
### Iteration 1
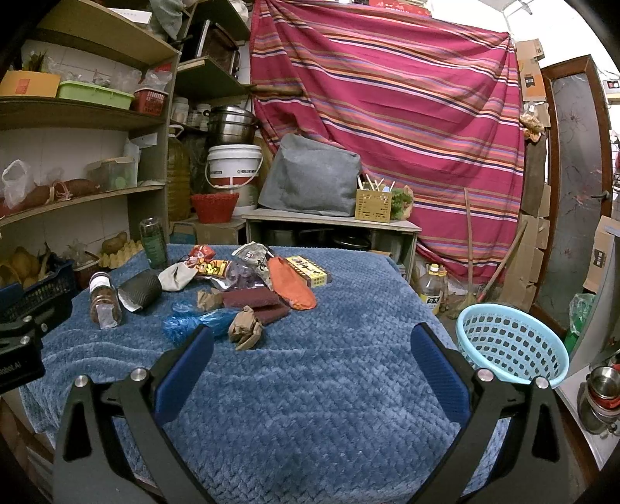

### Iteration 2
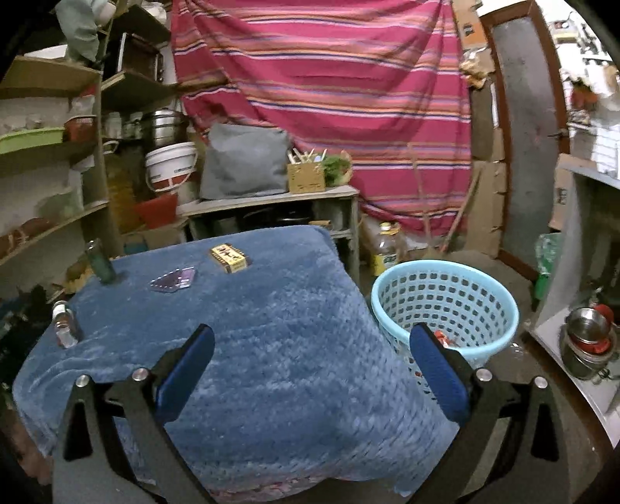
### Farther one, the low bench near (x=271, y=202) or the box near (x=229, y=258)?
The low bench

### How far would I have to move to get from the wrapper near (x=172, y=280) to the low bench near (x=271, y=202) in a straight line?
Approximately 56.9 cm

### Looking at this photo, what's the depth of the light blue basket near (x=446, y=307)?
Approximately 43.6 cm

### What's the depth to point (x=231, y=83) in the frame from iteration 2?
Approximately 104.2 cm

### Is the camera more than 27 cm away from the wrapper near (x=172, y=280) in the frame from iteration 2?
Yep

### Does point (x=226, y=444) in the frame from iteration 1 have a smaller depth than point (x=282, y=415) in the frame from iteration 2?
Yep

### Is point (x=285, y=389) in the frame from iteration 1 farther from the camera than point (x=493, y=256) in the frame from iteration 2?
Nope

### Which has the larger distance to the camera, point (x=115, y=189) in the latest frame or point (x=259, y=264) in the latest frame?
Point (x=115, y=189) in the latest frame

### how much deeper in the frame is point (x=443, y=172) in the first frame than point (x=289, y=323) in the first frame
Approximately 88.1 cm

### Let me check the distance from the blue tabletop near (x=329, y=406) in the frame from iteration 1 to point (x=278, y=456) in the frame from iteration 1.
Approximately 7.5 cm

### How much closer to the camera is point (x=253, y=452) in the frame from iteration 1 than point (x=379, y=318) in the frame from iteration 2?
15.9 cm

